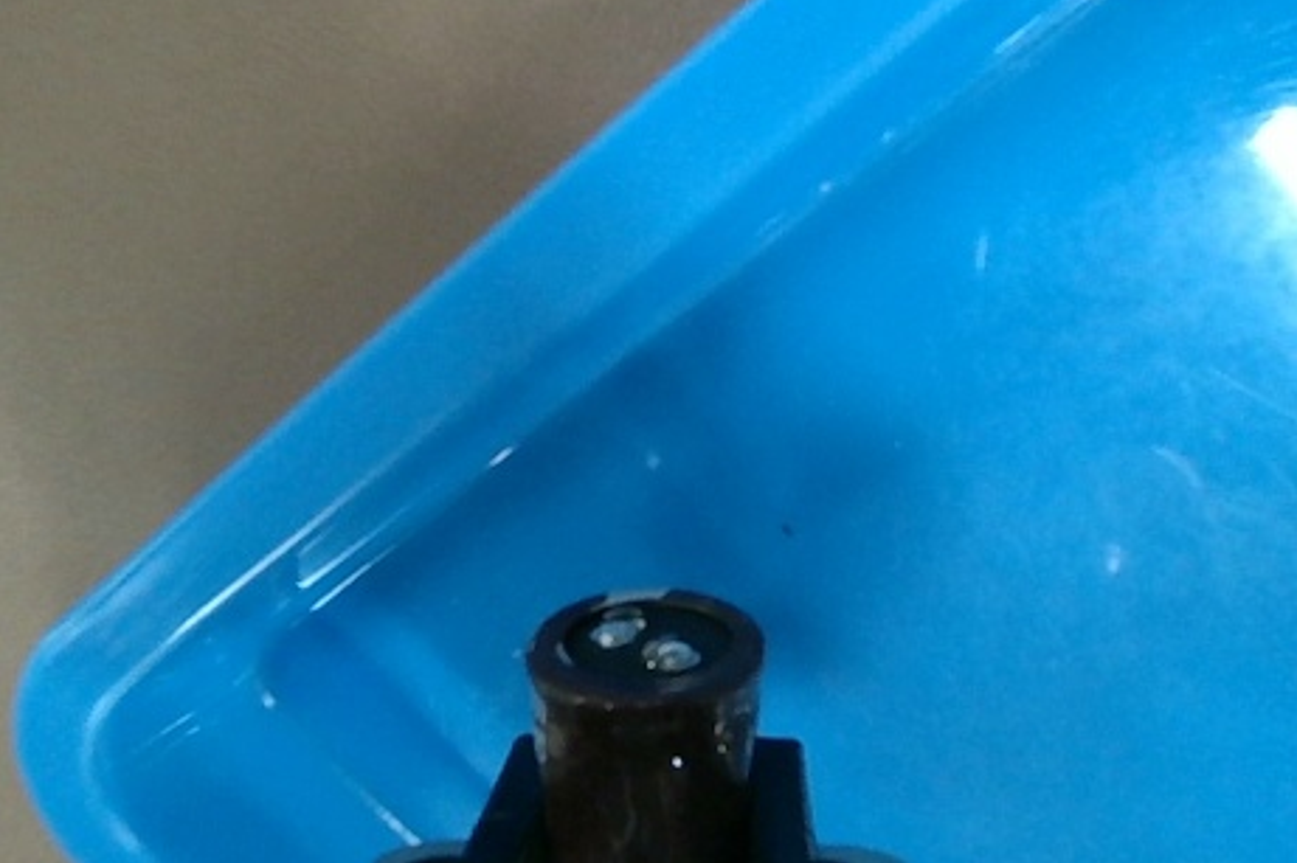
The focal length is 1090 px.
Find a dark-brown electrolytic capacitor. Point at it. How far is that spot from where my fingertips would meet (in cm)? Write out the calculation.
Where the fingertips would meet: pixel (655, 840), depth ≈ 16.4 cm
Dark-brown electrolytic capacitor: pixel (642, 676), depth ≈ 12.6 cm
Forward = object depth − fingertip depth = 12.6 − 16.4 = -3.8 cm
Right of the fingertips ≈ 0.1 cm
Down from the fingertips ≈ -3.4 cm
Total distance = √(forward² + right² + down²) = √((-3.8)² + 0.1² + (-3.4)²) = 5.1 cm
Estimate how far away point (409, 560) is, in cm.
16.9
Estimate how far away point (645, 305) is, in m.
0.14
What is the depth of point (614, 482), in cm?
15.9
